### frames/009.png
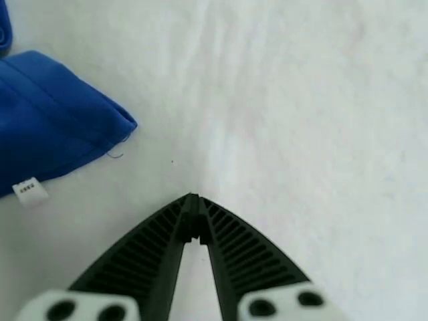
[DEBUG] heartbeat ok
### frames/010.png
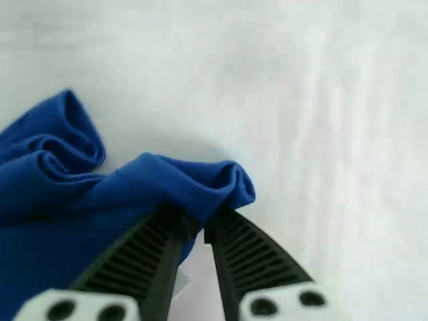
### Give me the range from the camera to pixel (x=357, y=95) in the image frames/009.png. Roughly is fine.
I'd say 12 cm.

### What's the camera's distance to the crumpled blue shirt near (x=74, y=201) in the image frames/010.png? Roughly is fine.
Looks like 12 cm.

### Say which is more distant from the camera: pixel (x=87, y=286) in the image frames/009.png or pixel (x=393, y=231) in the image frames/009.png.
That would be pixel (x=393, y=231) in the image frames/009.png.

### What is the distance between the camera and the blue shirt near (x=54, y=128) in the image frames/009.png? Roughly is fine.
It's about 11 cm away.

